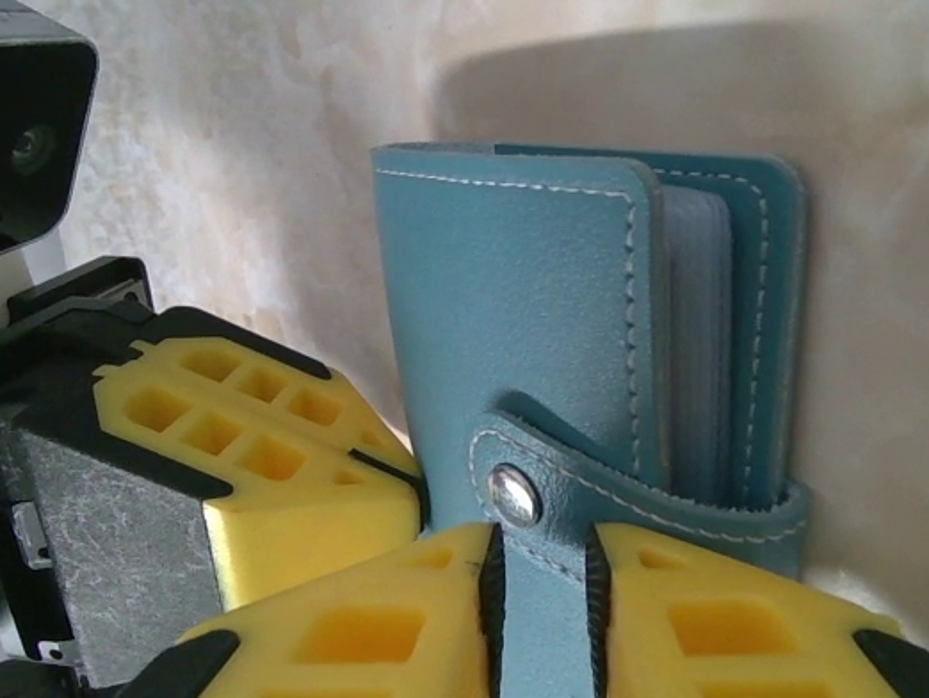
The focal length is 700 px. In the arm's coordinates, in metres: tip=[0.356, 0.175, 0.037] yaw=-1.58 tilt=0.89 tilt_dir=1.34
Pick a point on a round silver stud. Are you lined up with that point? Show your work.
Round silver stud: at (513, 494)
Going straight down, the gripper lands at: (572, 543)
Gap right in the picture ≈ -0.011 m
Gap up in the picture ≈ 0.004 m
Picture right, in the arm's axes = (cos(yaw), sin(yaw)) = (cos(-1.58), sin(-1.58)) = (-0.009, -1.000)
Picture up, in the arm's axes = (-sin(yaw), cos(yaw)) = (1.000, -0.009)
Move = gap right × picture right + gap up × picture up = -0.011 × (-0.009, -1.000) + 0.004 × (1.000, -0.009) = (0.004, 0.011) m
Target = tip + move = (0.356, 0.175) + (0.004, 0.011) = (0.360, 0.186) m
Distance to move = √(0.004² + 0.011²) = 0.012 m
Lined up (within 0.02 m)? 0.012 < 0.02, so yes
